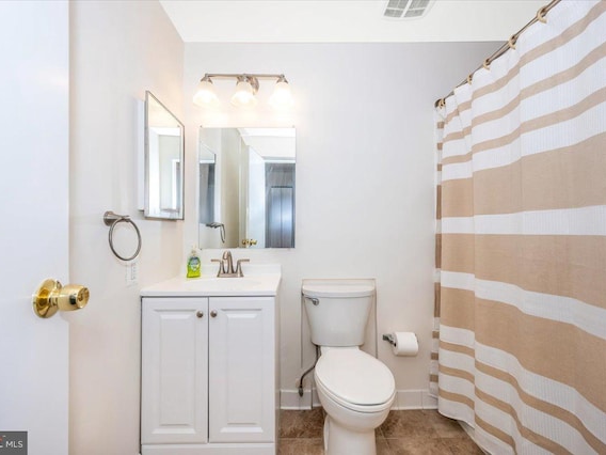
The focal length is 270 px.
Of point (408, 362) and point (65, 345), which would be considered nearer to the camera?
point (65, 345)

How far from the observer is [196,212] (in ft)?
5.80

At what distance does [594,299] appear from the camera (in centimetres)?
86

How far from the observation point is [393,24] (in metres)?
1.64

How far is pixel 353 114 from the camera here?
1789 mm

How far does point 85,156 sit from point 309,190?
3.90ft

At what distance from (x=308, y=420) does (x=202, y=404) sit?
74cm

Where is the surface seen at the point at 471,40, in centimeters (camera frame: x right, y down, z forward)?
(112, -126, 182)

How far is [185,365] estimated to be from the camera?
3.96ft

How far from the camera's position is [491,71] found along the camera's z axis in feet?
4.32

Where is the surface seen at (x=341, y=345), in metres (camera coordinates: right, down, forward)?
(0.23, 0.70, 1.59)

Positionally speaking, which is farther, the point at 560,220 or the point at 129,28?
the point at 129,28

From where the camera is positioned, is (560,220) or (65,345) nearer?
(65,345)

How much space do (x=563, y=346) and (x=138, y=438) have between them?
177 centimetres

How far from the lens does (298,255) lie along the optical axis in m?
1.78

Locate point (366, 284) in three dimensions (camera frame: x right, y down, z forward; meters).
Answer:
(0.41, 0.38, 1.77)

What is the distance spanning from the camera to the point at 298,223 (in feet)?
5.84

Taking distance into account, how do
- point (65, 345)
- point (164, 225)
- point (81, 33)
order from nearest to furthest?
point (65, 345), point (81, 33), point (164, 225)

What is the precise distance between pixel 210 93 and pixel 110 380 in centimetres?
157

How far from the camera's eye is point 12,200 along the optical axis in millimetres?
436

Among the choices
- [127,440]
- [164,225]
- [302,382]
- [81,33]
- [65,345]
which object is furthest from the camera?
[302,382]

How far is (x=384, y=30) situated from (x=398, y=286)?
164cm

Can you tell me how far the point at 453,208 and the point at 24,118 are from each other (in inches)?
69.9
